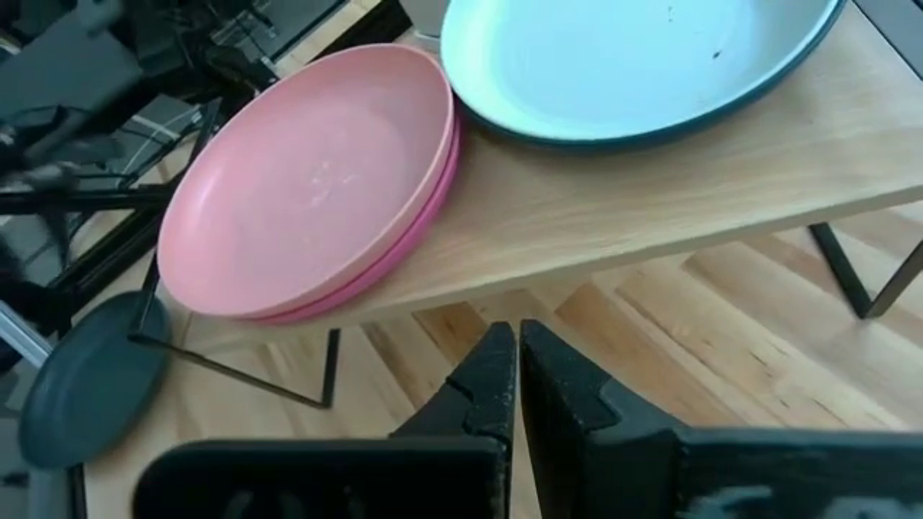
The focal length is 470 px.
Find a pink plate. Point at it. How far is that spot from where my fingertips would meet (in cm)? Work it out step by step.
Where the fingertips would meet: at (517, 341), depth ≈ 10.9 cm
Pink plate: at (309, 185), depth ≈ 30.4 cm
Forward = object depth - fingertip depth = 30.4 - 10.9 = 19.5 cm
Right of the fingertips ≈ -11.6 cm
Down from the fingertips ≈ -6.8 cm
Distance = √(forward² + right² + down²) = √(19.5² + (-11.6)² + (-6.8)²) = 23.7 cm
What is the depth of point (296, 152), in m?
0.315
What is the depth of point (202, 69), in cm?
53.7
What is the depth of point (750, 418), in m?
0.289
